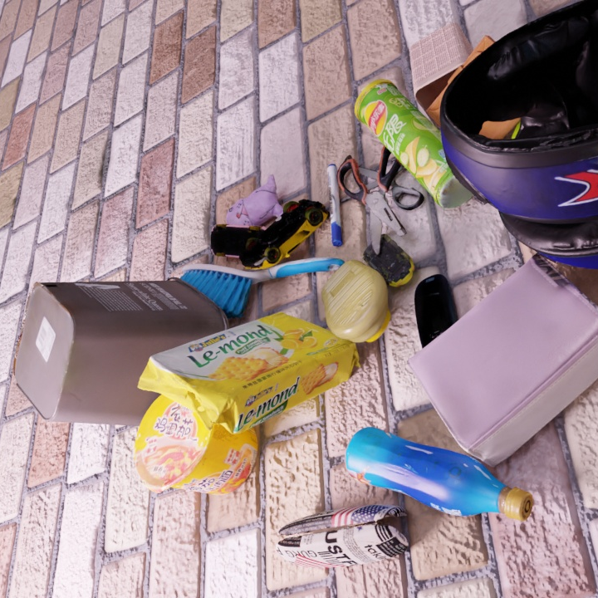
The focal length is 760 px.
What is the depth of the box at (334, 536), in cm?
86.7
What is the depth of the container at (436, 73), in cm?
107.7
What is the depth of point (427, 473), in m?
0.792
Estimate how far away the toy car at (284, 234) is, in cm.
112.8
